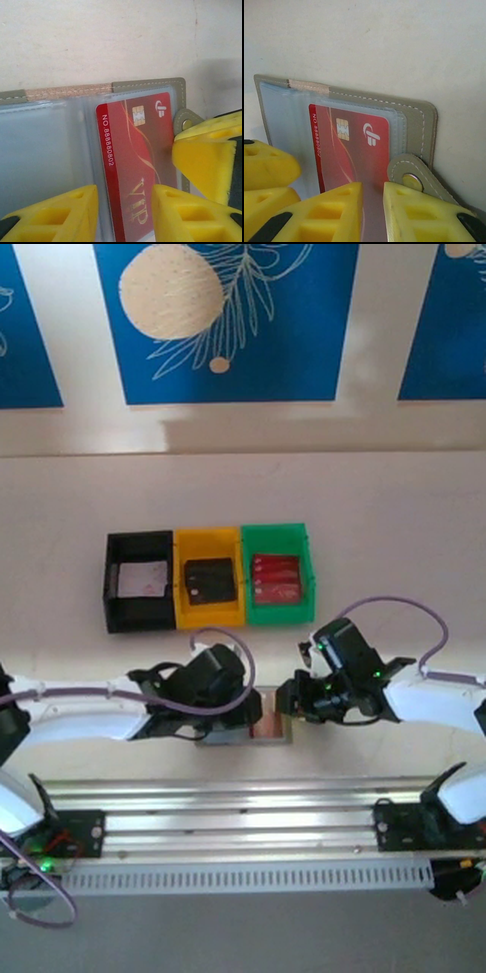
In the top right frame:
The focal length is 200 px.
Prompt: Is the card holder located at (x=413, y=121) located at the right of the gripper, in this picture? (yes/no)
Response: yes

